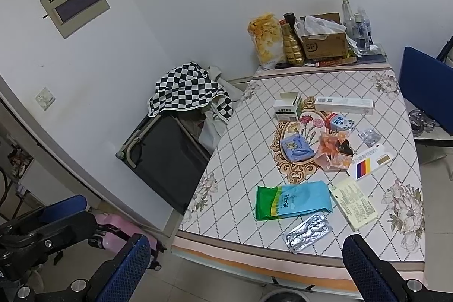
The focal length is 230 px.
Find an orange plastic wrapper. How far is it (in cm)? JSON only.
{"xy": [334, 152], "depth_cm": 62.9}
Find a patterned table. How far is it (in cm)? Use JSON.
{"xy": [248, 155], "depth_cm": 76.1}
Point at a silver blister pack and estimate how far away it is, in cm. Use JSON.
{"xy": [309, 232], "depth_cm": 52.1}
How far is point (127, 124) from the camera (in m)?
1.22
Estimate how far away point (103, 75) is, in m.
1.04
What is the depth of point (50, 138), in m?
0.83
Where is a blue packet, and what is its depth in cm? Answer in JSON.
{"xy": [297, 148], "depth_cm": 69.0}
